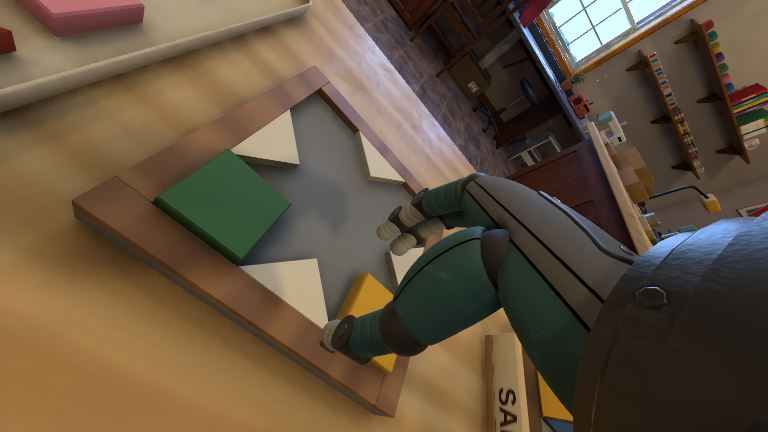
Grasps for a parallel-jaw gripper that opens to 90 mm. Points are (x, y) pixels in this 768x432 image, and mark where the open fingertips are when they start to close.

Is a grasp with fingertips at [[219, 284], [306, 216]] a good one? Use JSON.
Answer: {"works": false, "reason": "slips"}

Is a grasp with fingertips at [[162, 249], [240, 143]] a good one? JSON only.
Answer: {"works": true}

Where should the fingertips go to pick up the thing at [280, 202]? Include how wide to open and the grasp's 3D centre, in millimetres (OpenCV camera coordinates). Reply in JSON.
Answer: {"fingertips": [[175, 160], [279, 244]], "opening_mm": 74, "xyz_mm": [-92, -6, 167]}

